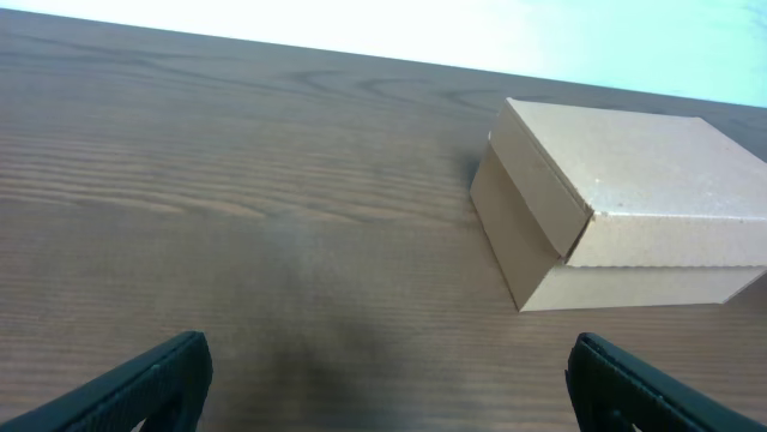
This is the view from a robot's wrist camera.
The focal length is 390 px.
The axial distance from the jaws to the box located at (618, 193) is 5.5 inches.
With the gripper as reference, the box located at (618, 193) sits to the right.
